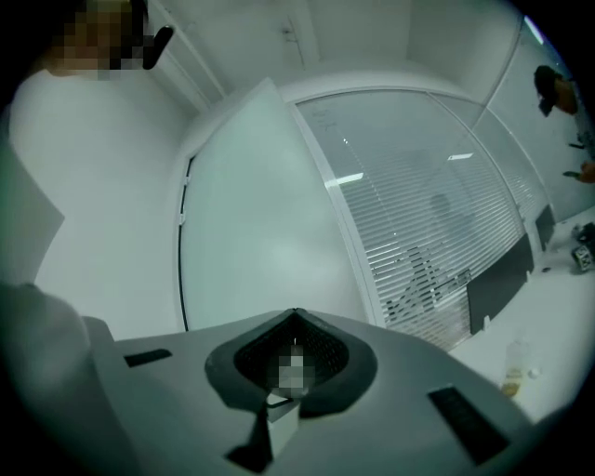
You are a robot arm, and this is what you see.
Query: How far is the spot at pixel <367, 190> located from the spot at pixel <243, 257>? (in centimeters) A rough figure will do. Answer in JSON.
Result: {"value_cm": 62}
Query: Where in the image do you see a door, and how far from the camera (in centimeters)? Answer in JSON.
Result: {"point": [250, 223], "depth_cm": 64}
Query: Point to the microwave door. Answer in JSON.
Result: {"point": null}
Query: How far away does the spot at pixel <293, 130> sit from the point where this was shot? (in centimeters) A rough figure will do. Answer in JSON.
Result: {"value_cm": 74}
